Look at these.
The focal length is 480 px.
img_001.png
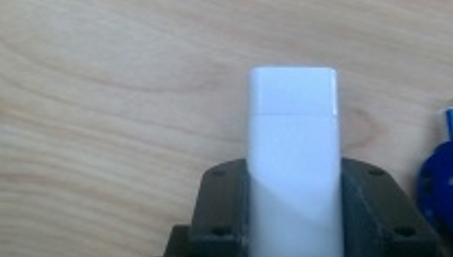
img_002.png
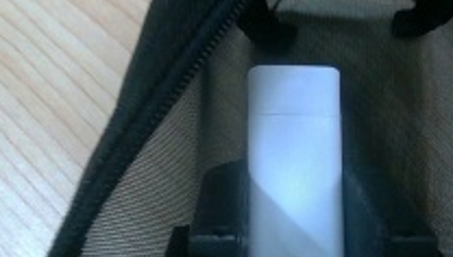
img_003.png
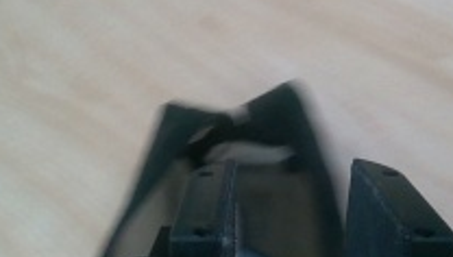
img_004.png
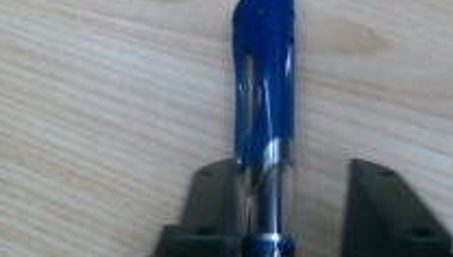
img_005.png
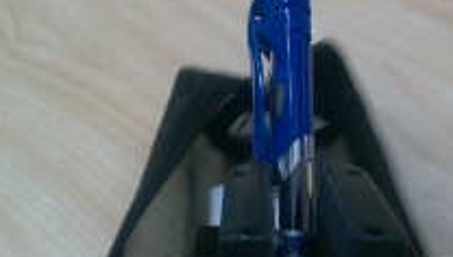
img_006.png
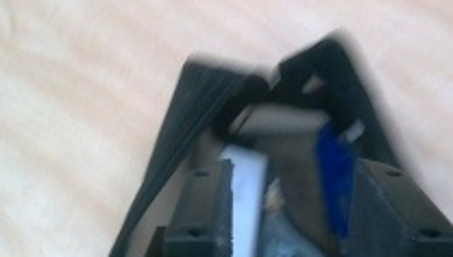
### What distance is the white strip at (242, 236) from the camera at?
18.8 centimeters.

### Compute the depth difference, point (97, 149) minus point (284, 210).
3.9 centimeters.

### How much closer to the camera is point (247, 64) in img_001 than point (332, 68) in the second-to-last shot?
5.1 centimeters.

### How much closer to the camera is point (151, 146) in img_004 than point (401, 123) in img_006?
10.0 centimeters.

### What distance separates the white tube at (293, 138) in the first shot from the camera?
9.4 centimeters.

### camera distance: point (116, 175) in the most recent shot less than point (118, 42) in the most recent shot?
Yes.

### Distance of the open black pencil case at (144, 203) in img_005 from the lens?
15.3 centimeters.

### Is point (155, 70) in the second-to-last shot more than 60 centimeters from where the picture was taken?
No.

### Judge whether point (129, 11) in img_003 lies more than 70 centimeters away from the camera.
No.

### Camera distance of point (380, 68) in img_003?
28.1 centimeters.

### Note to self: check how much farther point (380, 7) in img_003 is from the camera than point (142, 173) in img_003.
11.9 centimeters.

